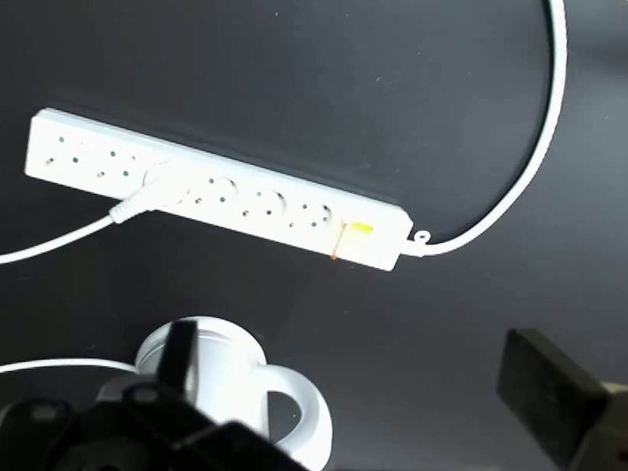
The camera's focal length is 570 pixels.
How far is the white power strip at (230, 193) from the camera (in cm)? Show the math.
True size ≈ 32.4 cm
Edge pixels: (29, 139), (404, 240)
Apparent size = √((404 − 29)² + (240 − 139)²) = 388 px
Distance from the camera = focal length × true size ÷ apparent size = 570 × 32.4 ÷ 388 = 47.6 cm
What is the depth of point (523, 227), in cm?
53.6
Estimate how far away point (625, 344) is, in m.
0.606
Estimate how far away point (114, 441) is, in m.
0.111
